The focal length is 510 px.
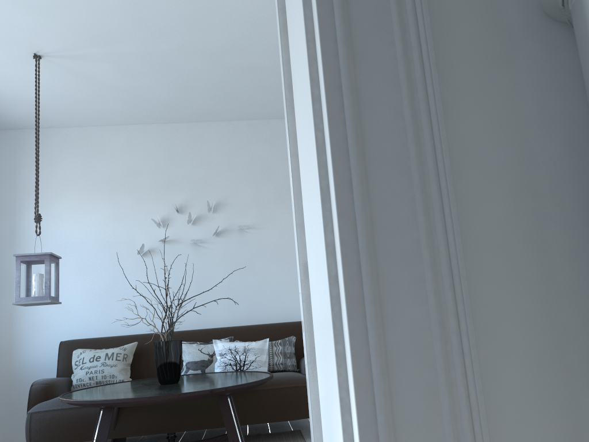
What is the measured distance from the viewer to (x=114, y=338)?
169 inches

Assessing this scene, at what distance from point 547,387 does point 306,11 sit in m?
0.69

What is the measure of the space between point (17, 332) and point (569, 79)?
4728 millimetres

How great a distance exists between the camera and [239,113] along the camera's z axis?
15.8 ft

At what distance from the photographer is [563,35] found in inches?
34.3

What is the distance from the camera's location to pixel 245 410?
3.54 m

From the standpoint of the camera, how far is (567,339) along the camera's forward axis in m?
0.77

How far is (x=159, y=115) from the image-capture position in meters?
4.74

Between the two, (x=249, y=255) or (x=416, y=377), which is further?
(x=249, y=255)

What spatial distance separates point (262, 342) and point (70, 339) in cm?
165

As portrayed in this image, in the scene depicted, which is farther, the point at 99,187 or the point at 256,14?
the point at 99,187

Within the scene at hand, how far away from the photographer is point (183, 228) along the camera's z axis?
4741mm

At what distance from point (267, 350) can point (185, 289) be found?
1.04 metres

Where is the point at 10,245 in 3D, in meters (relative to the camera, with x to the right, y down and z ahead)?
(-2.55, 0.14, 4.57)

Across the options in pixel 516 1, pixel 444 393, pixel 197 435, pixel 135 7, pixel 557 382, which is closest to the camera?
pixel 444 393

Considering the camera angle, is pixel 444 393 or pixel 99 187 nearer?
pixel 444 393

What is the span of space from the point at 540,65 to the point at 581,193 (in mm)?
225

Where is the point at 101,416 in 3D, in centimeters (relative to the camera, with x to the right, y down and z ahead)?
(-106, 102, 281)

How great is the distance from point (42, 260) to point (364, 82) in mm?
3057

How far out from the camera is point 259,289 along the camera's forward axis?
4695 mm

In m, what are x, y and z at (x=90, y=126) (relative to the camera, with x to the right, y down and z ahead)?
(-1.94, -0.99, 4.85)

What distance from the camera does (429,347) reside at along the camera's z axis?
0.69 m

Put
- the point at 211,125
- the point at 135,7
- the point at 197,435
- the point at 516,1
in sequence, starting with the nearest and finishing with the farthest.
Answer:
the point at 516,1, the point at 135,7, the point at 197,435, the point at 211,125
